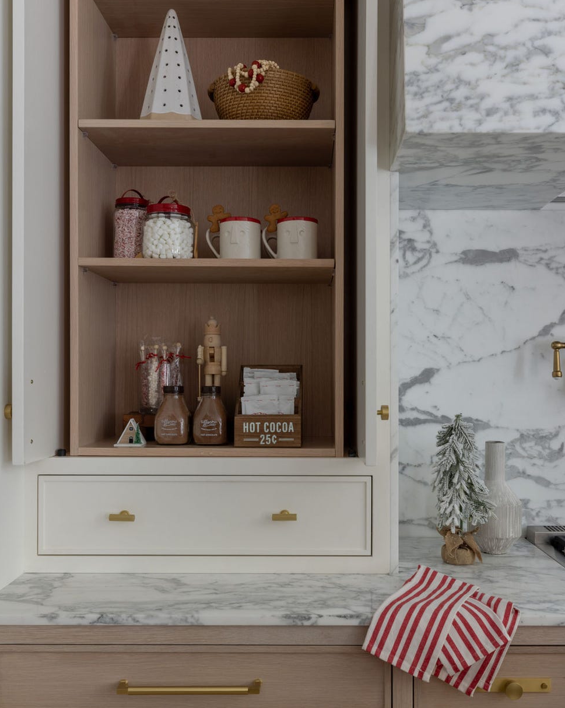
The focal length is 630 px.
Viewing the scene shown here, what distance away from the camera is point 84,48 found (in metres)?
1.46

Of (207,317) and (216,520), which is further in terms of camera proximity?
(207,317)

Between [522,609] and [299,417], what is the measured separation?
58 cm

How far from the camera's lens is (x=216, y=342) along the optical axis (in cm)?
154

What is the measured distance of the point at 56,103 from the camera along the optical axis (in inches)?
55.5

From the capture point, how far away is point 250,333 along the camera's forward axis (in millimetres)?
1706

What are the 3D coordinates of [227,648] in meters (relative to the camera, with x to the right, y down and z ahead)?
(-0.10, 0.54, 1.16)

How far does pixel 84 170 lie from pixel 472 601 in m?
1.22

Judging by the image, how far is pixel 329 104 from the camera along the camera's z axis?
1.72 m

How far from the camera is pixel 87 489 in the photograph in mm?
1378

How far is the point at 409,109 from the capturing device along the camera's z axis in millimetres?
1249

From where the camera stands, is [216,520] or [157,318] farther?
[157,318]

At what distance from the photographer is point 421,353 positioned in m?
1.77

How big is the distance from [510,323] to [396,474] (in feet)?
2.11

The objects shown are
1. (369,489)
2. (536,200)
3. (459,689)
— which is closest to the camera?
(459,689)

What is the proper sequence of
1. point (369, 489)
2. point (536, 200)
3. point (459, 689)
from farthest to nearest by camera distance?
point (536, 200)
point (369, 489)
point (459, 689)

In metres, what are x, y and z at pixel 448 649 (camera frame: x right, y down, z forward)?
(0.29, 0.51, 1.09)

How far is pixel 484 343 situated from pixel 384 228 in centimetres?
56

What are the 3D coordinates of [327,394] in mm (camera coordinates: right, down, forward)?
(120, 109, 1696)

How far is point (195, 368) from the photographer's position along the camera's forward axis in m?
1.72

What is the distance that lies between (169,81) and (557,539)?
1461mm

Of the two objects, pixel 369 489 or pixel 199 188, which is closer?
pixel 369 489

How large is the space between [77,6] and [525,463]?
5.24 ft
